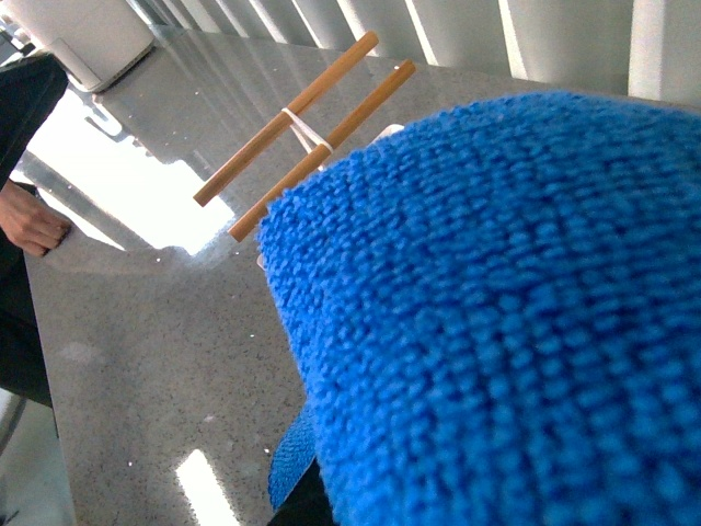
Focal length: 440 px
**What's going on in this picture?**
A bright blue, fuzzy cloth fills much of the view above a shiny speckled grey surface, with two wooden rods tied by a white band behind it and a person's hand at the left edge.

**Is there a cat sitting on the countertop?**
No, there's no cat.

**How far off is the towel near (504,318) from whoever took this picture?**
5.6 cm.

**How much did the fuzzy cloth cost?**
Can't tell from the photo.

